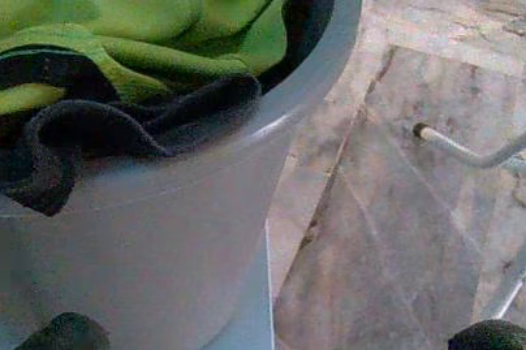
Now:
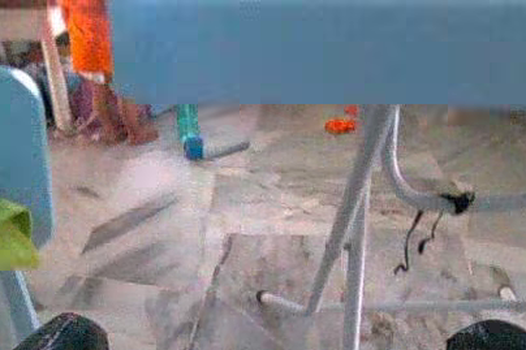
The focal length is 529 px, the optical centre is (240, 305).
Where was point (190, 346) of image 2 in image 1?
[334, 169]
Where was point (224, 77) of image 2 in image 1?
out of view
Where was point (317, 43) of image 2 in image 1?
out of view
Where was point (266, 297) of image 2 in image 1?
[426, 132]
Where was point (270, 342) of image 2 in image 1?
[420, 185]
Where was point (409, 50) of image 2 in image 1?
out of view
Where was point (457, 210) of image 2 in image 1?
out of view
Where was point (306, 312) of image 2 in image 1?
[486, 163]
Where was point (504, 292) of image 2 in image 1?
out of view
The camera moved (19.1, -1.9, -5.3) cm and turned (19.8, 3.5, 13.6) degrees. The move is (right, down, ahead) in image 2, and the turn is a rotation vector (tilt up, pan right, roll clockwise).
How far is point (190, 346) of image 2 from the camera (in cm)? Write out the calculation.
In image 1: (334, 169)
Lens distortion: small
Corrected for the turn = (334, 169) rotated by (-19.8, -3.5, -13.6) degrees = (287, 340)
Disparity in x = 287 − 190 = 97 px
Pixels from centre = 287 − 240 = 47 px
Depth = (focal length × move right − pixels from centre × move ahead) / disparity = (529 × 19.1 − 47 × (-5.3)) / 97 = (10103.9 − (-249.1)) / 97 = 10353 / 97 = 106.7 cm
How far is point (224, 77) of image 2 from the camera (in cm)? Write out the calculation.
In image 1: out of view, so can't triangulate
Estimated depth ≈ 20.7 cm
